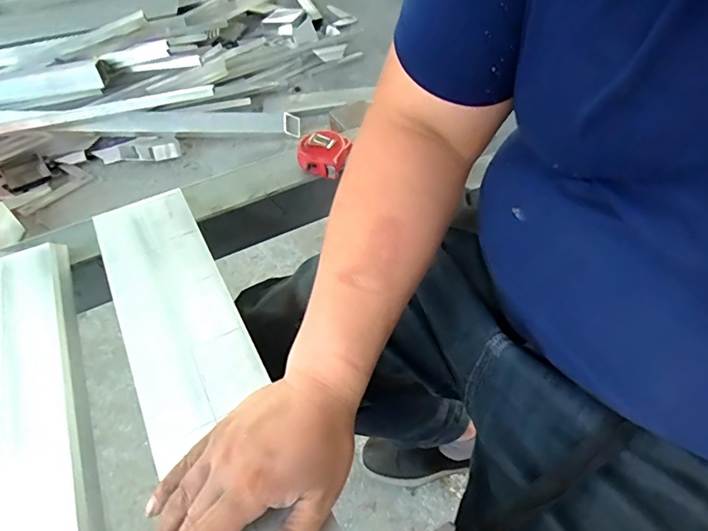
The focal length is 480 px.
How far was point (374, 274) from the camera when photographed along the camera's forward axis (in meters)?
0.349

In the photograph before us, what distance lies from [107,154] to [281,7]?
1123mm

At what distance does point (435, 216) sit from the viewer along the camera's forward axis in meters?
0.358

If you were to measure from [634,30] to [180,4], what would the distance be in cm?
215.4

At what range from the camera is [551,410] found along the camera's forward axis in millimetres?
361

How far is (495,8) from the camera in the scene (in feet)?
0.868

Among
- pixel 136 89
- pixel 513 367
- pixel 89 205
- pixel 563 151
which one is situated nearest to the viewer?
pixel 563 151

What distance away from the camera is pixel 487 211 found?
0.394 metres

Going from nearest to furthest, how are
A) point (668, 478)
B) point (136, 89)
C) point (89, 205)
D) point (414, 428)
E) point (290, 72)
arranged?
point (668, 478) < point (414, 428) < point (89, 205) < point (136, 89) < point (290, 72)

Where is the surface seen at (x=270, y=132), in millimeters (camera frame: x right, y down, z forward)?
(-257, -410, 1480)

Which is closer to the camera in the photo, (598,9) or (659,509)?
(598,9)

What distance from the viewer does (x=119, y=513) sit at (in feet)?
2.513

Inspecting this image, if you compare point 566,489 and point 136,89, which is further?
point 136,89

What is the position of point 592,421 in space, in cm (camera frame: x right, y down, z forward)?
(17.0, 11.1, 34.3)

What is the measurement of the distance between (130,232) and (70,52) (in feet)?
4.619

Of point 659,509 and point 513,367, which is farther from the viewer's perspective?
point 513,367

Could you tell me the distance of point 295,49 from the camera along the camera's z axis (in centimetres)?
184.3

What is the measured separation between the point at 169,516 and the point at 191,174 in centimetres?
124.3

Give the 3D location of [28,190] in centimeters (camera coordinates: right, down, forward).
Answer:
(-89.0, -20.5, 131.5)

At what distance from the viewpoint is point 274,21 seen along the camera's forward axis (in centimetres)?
201.9

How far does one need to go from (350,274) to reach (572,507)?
22.0 cm

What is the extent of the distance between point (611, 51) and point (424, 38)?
129mm

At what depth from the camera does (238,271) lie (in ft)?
3.628
